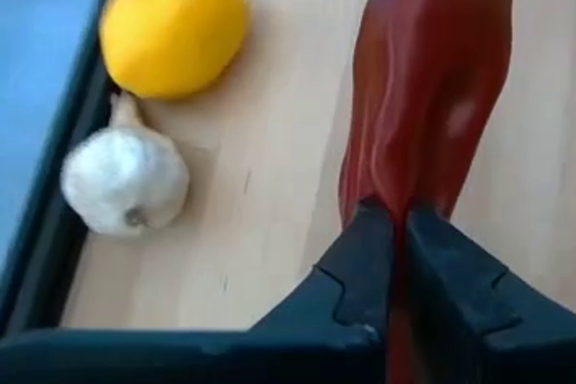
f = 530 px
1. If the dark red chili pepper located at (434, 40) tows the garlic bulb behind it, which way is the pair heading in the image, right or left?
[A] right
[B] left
A
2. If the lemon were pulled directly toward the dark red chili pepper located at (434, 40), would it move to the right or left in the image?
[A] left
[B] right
B
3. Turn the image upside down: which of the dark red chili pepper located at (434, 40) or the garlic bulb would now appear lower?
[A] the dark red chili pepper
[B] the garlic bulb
A
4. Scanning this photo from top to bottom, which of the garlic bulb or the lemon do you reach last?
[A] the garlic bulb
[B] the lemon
A
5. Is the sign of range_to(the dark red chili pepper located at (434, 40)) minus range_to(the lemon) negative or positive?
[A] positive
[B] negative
B
